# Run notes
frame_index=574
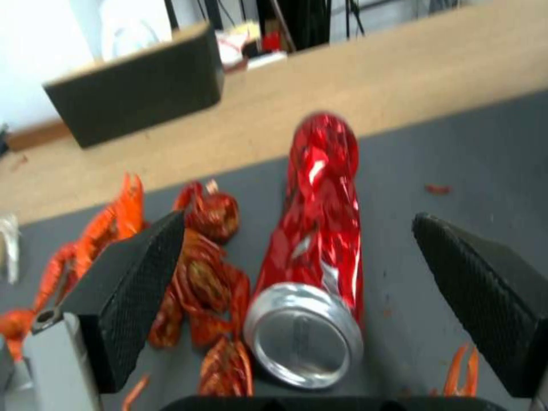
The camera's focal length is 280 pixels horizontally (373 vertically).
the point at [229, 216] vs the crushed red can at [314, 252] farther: The point at [229, 216].
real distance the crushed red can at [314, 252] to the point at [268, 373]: 5.3cm.
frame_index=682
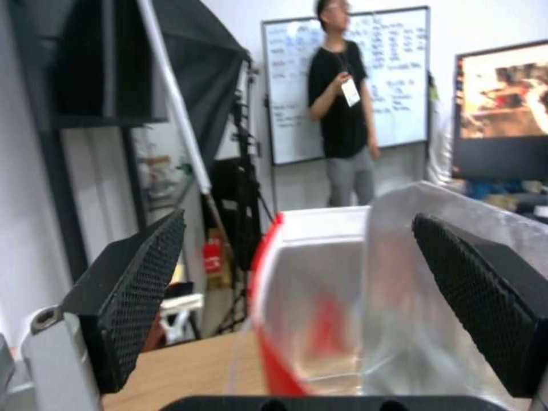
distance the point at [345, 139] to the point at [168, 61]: 136.9cm.
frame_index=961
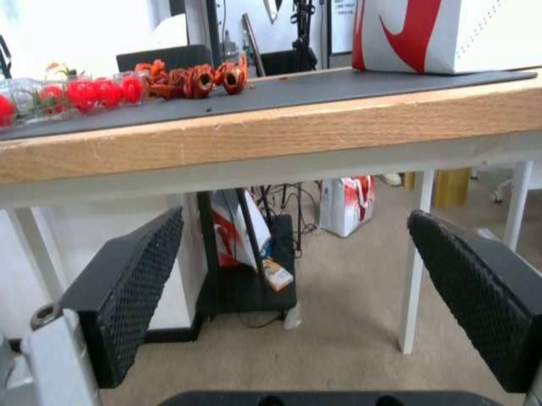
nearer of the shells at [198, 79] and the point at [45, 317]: The point at [45, 317].
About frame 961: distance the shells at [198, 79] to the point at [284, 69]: 251.9cm.
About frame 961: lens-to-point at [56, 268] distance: 101.4cm.
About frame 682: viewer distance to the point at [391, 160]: 277.6cm.
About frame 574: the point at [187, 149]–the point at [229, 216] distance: 15.2cm.
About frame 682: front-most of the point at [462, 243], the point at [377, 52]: The point at [462, 243].
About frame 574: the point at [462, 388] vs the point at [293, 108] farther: The point at [293, 108].
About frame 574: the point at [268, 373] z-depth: 14.1cm.
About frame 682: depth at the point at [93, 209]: 86.3cm.
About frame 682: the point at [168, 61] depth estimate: 99.6cm.
